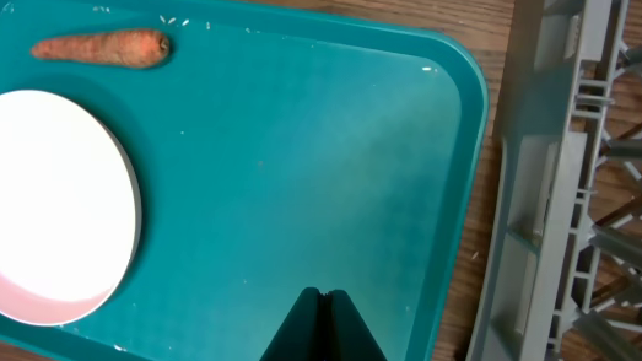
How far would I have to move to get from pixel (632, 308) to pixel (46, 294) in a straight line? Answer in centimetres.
The distance is about 43.3 centimetres.

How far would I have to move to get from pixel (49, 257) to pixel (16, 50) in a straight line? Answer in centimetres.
The distance is about 17.4 centimetres.

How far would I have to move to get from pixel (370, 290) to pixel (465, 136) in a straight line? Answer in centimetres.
The distance is about 12.5 centimetres.

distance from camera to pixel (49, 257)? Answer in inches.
Roughly 13.1 inches from the viewpoint.

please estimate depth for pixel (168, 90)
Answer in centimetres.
It's about 30.2 centimetres away.

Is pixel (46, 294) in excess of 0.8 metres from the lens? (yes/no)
no

